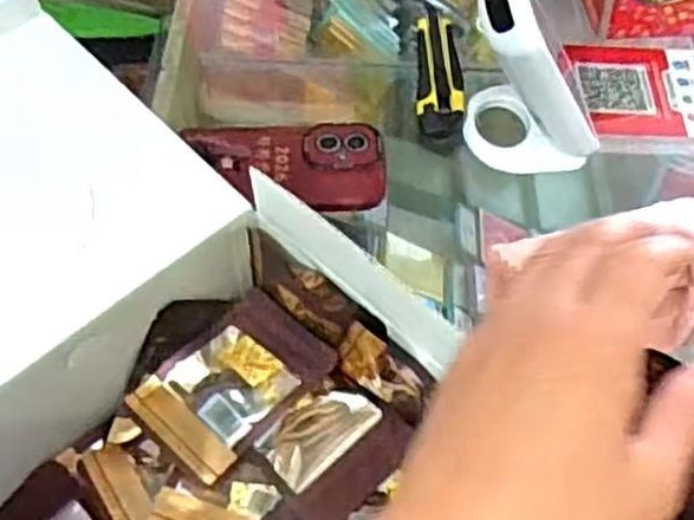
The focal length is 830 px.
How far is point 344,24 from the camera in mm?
893

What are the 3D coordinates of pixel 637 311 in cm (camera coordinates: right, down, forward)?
(10.0, 1.8, 27.7)

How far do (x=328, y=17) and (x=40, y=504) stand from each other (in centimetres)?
57.2

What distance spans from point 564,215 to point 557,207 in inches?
0.58

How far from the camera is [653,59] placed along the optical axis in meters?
0.722

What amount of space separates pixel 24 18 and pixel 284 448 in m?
0.311

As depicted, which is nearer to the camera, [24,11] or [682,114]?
[24,11]

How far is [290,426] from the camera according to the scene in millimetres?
492

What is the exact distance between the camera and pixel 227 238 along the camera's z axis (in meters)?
0.499

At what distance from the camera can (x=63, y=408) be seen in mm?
494

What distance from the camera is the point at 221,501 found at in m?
0.471

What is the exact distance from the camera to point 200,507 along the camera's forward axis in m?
0.472

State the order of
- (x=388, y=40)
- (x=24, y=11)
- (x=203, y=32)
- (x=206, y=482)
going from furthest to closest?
1. (x=388, y=40)
2. (x=203, y=32)
3. (x=24, y=11)
4. (x=206, y=482)

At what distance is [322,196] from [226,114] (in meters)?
0.209

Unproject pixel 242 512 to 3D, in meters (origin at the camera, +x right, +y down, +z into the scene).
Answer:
(-0.057, 0.139, 0.466)

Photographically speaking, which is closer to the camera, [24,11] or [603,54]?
[24,11]

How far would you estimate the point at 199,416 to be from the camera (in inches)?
19.15

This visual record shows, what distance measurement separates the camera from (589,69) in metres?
0.718

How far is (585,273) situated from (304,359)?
238 mm

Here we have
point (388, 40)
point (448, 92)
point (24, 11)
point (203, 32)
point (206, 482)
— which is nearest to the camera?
point (206, 482)

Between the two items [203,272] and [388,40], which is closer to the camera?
[203,272]

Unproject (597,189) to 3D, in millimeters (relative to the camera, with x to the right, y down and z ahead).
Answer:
(329, -93, 1060)

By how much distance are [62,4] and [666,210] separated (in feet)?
3.594
